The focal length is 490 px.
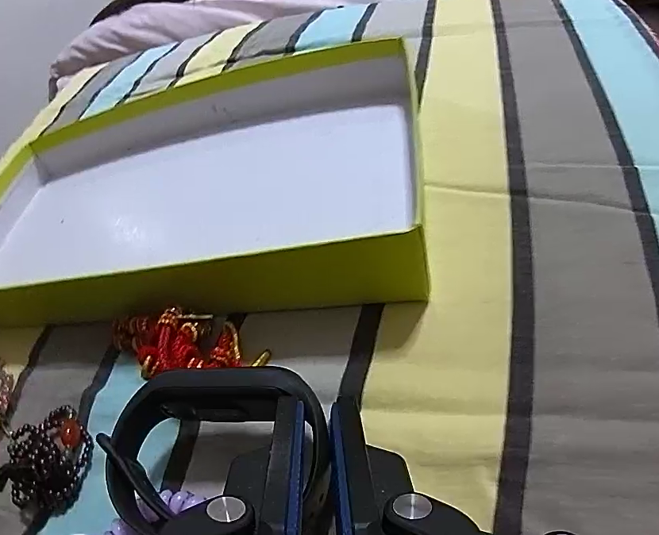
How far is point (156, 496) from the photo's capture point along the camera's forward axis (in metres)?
0.110

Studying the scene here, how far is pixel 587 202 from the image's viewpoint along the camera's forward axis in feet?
0.567

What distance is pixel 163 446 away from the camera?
0.150 meters

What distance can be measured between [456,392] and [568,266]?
0.203ft

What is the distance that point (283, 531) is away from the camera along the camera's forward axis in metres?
0.069

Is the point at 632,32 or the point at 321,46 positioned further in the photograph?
the point at 321,46

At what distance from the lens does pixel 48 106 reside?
0.452 meters

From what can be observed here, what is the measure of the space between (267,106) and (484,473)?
0.744 ft

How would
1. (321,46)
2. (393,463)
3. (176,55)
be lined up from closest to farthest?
(393,463) < (321,46) < (176,55)

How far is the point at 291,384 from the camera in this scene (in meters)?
0.128

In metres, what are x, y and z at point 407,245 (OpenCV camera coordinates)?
(0.023, -0.007, 0.145)

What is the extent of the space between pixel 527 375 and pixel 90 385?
16.1cm

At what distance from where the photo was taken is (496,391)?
135mm

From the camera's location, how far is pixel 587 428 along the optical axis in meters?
0.118

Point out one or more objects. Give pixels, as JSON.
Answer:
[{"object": "black band", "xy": [188, 392]}]

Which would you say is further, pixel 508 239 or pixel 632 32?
pixel 632 32

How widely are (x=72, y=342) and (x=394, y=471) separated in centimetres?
16.8

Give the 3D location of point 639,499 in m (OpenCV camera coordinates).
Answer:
(0.083, 0.060, 0.099)
